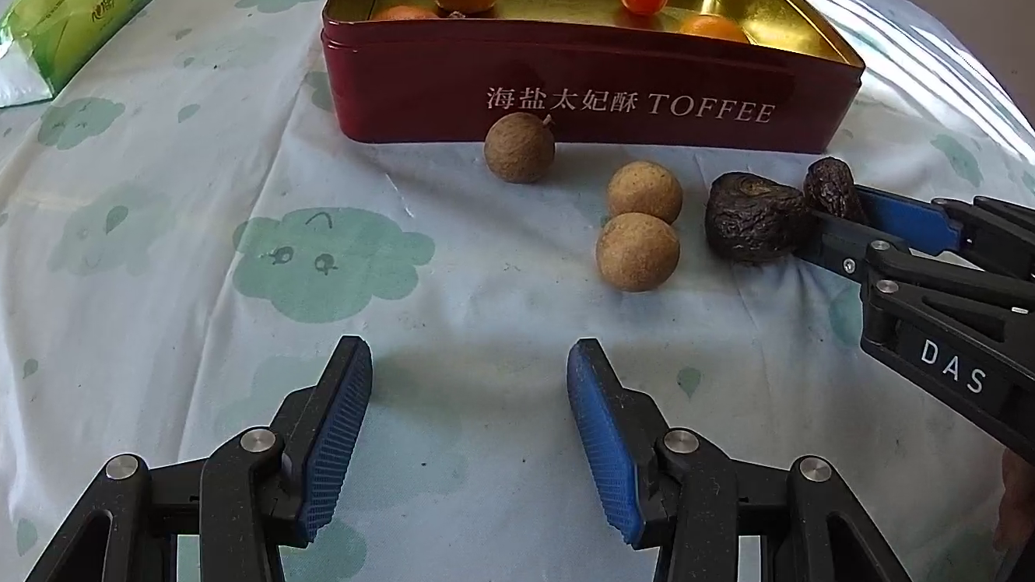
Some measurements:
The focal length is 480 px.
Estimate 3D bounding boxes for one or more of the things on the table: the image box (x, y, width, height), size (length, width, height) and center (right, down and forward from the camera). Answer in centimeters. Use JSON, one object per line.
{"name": "brown longan fruit", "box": [595, 212, 85, 80], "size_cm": [2.3, 1.8, 2.1], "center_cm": [3.5, -0.8, 14.0]}
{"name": "brown longan fruit", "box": [483, 111, 72, 73], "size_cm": [2.3, 1.7, 2.1], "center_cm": [0.1, -4.5, 15.8]}

